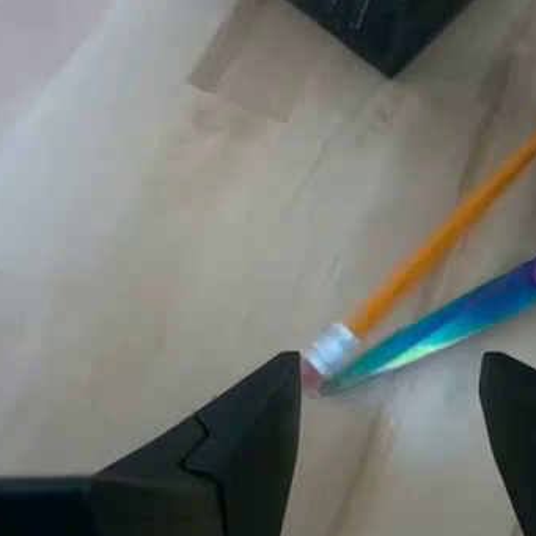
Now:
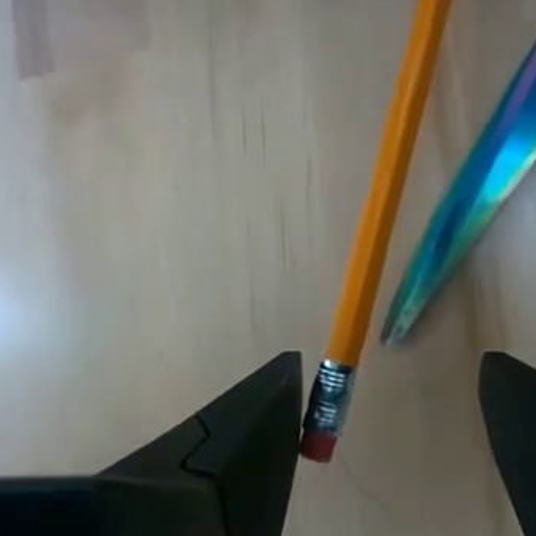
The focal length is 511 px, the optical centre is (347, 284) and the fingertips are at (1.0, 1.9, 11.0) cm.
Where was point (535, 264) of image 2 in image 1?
[426, 403]
